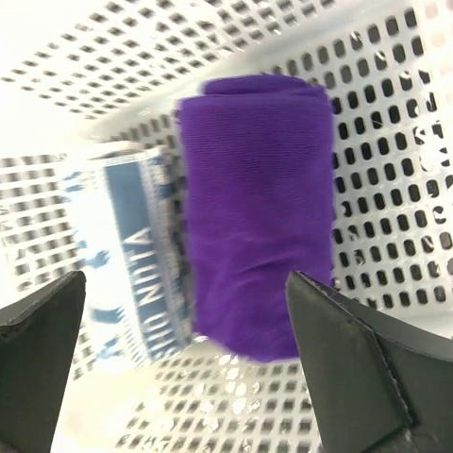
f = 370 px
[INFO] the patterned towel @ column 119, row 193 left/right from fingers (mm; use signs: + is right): -42
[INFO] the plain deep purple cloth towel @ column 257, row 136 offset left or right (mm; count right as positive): 35
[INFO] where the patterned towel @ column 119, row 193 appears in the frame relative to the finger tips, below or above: above
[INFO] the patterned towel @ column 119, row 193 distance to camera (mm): 236
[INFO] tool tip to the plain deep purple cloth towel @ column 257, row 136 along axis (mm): 68
